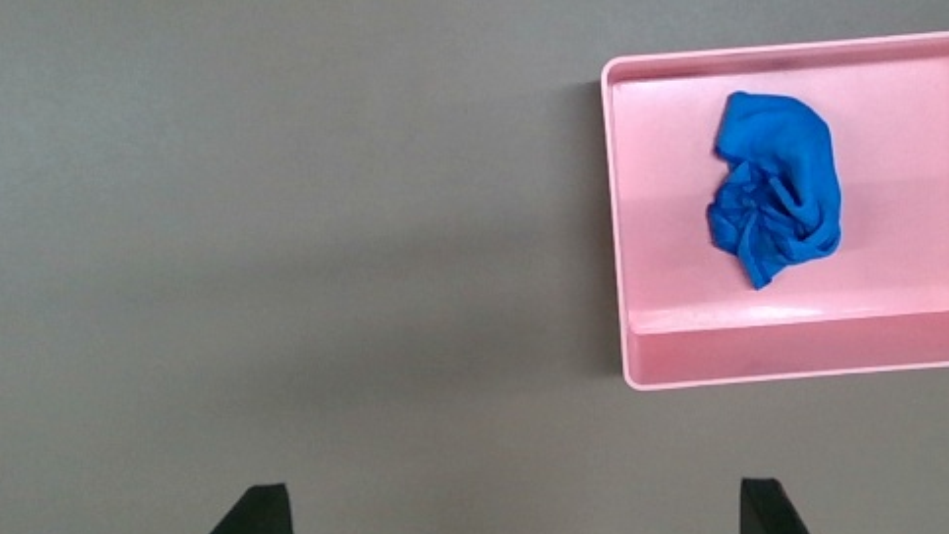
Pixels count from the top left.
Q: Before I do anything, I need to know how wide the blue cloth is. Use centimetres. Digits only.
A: 9.4
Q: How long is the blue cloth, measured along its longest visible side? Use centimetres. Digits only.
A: 14.3
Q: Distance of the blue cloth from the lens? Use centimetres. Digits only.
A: 59.6
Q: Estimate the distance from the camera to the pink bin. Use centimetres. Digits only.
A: 61.4
